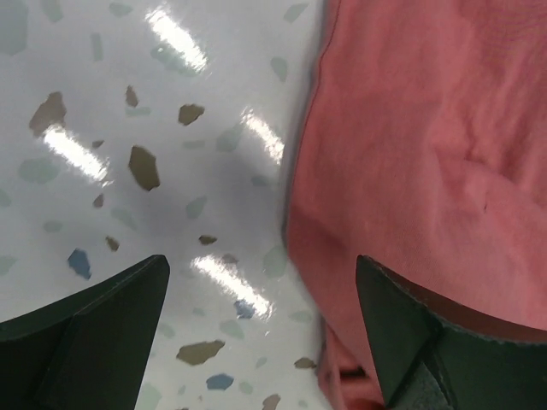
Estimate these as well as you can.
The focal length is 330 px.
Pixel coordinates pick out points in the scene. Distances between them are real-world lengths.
**Question:** Judging from the image, how far is the point at (214,386) from the point at (456,293)? No need to be exact.
**Answer:** 15 centimeters

**Question:** What distance separates the point at (227,137) from the camera? No need to be exact.
**Answer:** 16 centimeters

**Question:** Given the point at (102,119) and the point at (456,293), return the one closer to the camera.
**Answer:** the point at (102,119)

**Question:** Would you say the point at (146,209) sits under 30 centimeters away from the camera?
**Answer:** yes

